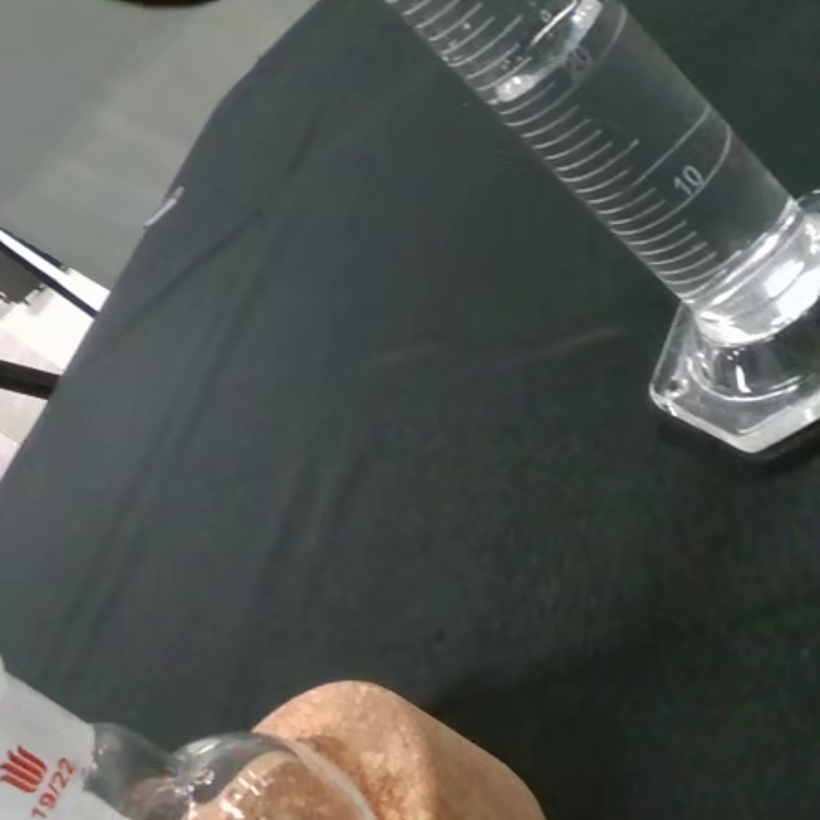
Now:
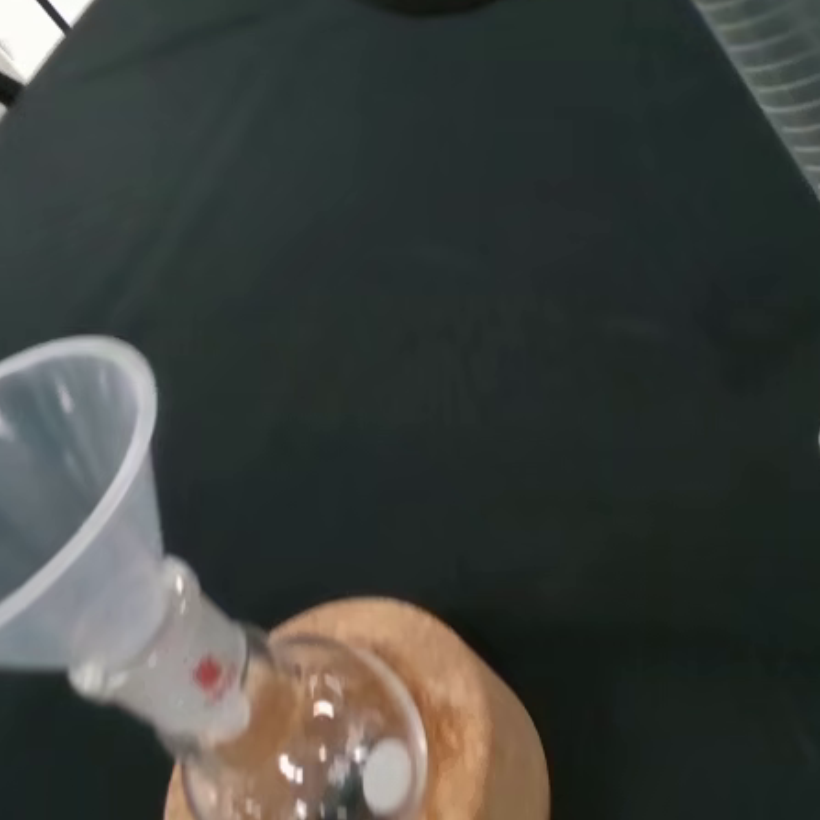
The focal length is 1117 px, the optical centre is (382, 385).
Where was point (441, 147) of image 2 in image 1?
[389, 264]
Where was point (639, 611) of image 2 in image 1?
[625, 622]
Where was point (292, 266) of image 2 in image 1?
[270, 422]
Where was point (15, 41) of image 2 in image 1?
hidden
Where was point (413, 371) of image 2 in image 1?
[380, 469]
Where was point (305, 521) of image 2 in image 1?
[290, 660]
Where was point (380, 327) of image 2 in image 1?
[348, 442]
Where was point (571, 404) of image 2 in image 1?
[529, 437]
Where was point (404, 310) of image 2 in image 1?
[368, 417]
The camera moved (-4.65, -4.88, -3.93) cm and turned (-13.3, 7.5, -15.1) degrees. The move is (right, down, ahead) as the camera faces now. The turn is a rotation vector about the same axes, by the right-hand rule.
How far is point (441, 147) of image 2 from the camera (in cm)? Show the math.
In image 1: (389, 264)
Lens distortion: small
With the camera's turn undone = (389, 264) rotated by (13.3, -7.5, 15.1) degrees = (308, -22)
Disparity in y = -22 - 147 = -169 px
Pixels from centre = -22 - 385 = -407 px
Depth = (focal length * move down - pixels from centre * move ahead) / disparity = (1117 * (-4.88) - (-407) * (-3.93)) / (-169) = (-5450.96 - 1599.51) / (-169) = -7050.47 / (-169) = 41.7 cm
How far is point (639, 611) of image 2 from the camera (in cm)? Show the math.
In image 1: (625, 622)
Lens distortion: small
With the camera's turn undone = (625, 622) rotated by (13.3, -7.5, 15.1) degrees = (439, 394)
Disparity in y = 394 - 611 = -217 px
Pixels from centre = 394 - 385 = 9 px
Depth = (focal length * move down - pixels from centre * move ahead) / disparity = (1117 * (-4.88) - 9 * (-3.93)) / (-217) = (-5450.96 - (-35.37)) / (-217) = -5415.59 / (-217) = 25.0 cm
